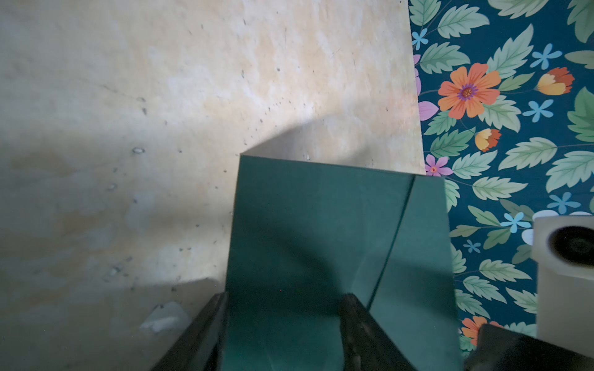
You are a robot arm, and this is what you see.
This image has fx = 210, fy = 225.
Verify: TCP axis passes within 5 centimeters of the dark green envelope.
Yes
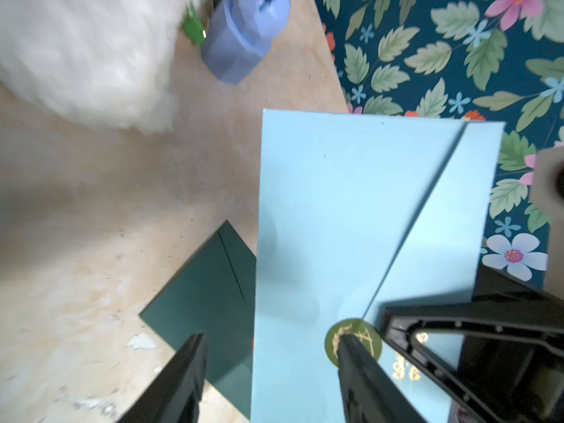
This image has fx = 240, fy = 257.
Verify: TCP axis passes within 4.3 centimeters of the dark green envelope seen at (x=205, y=301).
No
